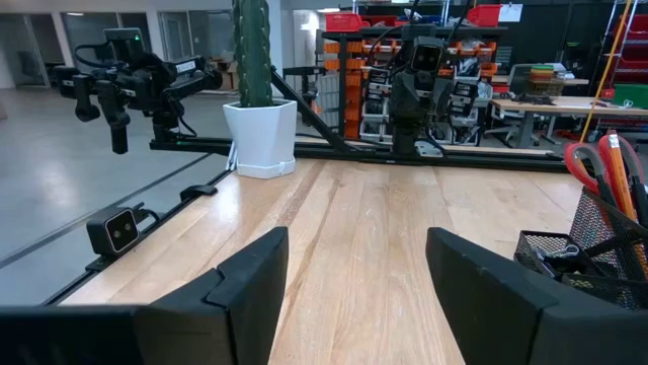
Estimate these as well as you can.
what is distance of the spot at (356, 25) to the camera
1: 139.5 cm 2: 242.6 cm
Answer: 2
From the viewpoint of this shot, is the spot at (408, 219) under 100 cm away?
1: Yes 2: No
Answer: 1
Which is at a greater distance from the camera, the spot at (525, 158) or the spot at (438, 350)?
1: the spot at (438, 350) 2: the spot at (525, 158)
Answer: 2
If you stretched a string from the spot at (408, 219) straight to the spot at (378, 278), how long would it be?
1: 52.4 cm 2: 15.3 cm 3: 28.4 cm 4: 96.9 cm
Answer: 2
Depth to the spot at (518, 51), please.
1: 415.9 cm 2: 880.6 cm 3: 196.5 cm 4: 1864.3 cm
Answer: 1
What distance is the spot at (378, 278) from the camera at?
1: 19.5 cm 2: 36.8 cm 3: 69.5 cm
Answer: 2
